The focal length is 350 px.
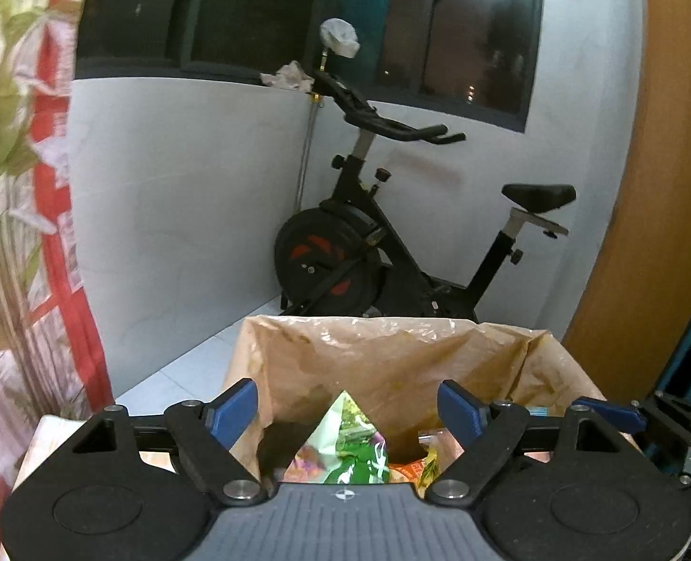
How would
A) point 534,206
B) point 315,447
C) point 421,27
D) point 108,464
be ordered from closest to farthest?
1. point 108,464
2. point 315,447
3. point 534,206
4. point 421,27

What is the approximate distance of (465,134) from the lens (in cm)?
123.1

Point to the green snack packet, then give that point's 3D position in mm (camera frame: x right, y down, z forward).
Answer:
(349, 449), at (3, 134, 260)

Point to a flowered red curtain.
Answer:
[17,193]

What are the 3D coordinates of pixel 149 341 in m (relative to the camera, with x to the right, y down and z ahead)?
(-0.666, 0.199, 1.062)

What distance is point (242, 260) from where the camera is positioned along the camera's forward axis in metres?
1.387

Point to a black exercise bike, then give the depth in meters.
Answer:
[392,245], 1.234 meters

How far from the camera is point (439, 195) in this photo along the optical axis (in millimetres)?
1349

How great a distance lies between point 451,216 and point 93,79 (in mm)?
1301

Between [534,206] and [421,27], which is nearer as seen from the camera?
[534,206]

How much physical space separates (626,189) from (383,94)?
114.4cm

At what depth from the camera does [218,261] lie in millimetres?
1270

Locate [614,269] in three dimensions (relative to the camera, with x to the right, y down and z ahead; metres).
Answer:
(0.605, -0.035, 0.633)

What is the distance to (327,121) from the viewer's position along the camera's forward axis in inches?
58.18

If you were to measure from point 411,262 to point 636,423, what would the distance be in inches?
41.61

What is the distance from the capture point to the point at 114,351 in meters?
0.930

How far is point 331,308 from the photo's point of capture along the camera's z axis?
4.645ft

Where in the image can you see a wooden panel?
(648, 193)

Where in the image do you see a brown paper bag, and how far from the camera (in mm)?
(392,354), 301 mm

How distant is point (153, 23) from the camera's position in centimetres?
80.0

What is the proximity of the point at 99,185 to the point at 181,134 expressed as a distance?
0.312 m

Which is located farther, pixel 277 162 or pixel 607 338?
pixel 277 162
